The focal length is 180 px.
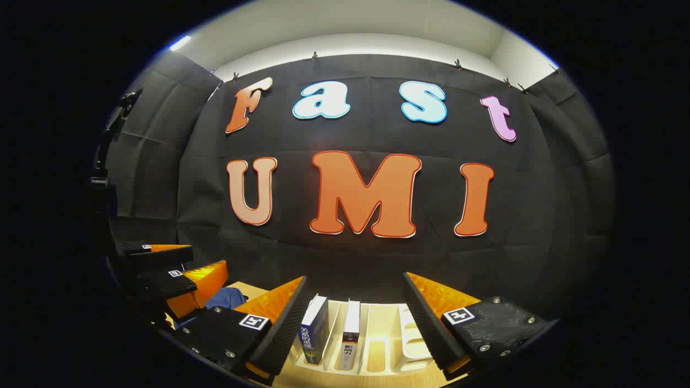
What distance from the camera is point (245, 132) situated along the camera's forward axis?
2.200 ft

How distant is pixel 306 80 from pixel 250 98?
0.301 m

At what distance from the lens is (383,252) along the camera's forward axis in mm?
595

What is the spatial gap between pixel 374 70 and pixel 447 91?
0.325m

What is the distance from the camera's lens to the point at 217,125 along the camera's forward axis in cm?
70.7

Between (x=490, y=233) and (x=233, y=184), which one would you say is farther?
(x=233, y=184)

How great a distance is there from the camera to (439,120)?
1.793 ft

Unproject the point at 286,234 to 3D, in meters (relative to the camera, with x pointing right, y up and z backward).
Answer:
(-0.228, -0.178, -0.651)

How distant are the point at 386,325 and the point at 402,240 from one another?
1.114ft

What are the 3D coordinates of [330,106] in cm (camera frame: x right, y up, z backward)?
(-5.5, 37.8, -60.6)

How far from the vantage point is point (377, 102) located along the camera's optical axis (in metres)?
0.579

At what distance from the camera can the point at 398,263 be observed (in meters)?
0.593

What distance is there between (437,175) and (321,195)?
41.4 cm

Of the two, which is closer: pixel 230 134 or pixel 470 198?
pixel 470 198

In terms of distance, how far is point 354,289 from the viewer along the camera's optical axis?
626mm

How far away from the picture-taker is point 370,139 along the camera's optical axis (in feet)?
1.915
